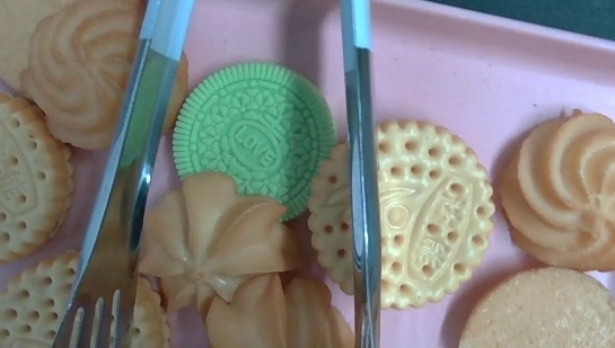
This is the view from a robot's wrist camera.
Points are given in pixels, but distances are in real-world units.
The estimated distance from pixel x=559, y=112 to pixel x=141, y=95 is 4 inches.
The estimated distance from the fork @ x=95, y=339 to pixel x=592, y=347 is 5 inches.
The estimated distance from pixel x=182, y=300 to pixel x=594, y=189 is 4 inches.
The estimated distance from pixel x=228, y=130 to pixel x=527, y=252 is 3 inches.
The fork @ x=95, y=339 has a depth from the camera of 5 inches.
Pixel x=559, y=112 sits 5 inches from the camera.
